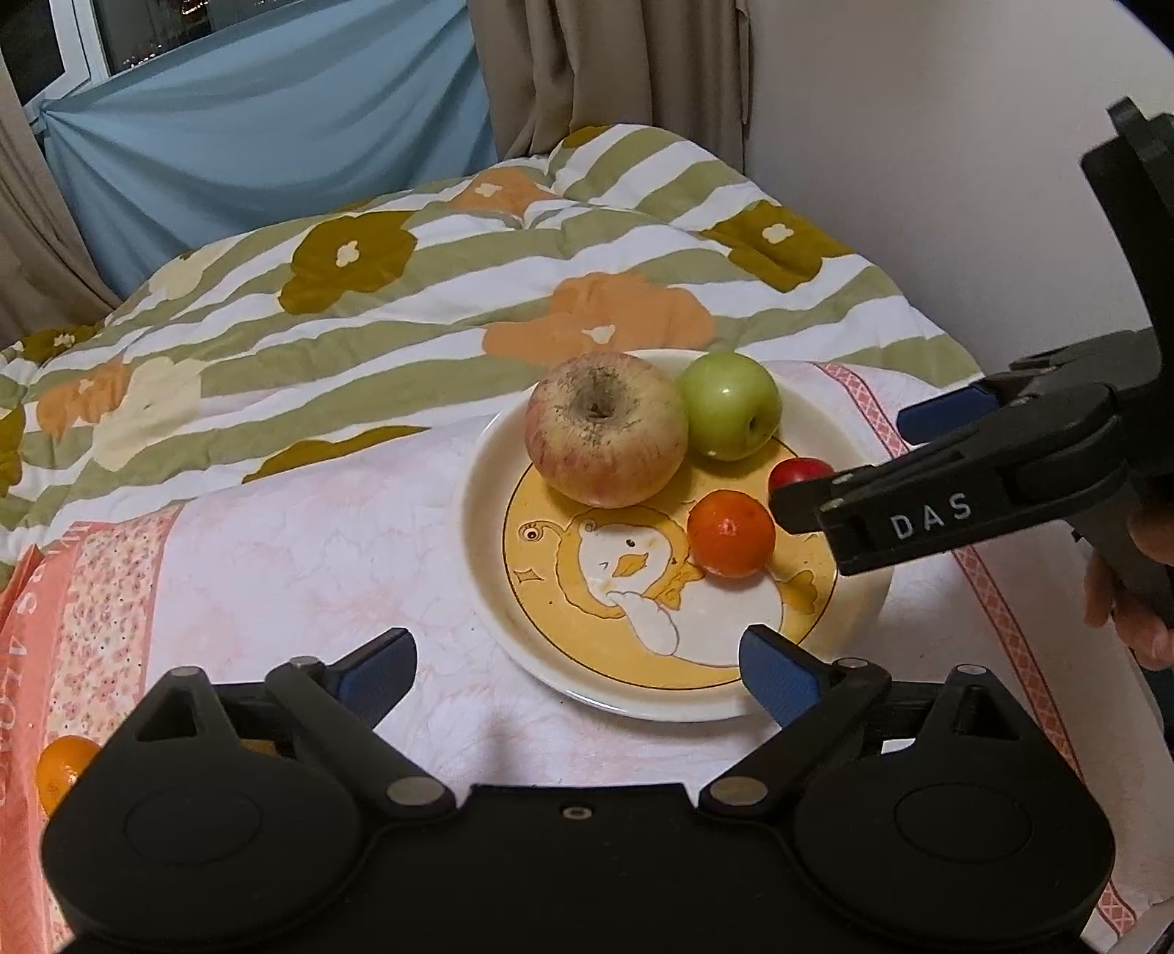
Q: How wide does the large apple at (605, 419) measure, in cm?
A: About 7.1 cm.
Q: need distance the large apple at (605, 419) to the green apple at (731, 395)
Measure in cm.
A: About 6.6 cm.
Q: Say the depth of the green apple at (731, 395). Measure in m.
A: About 0.248 m.
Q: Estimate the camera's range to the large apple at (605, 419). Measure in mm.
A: About 228 mm.
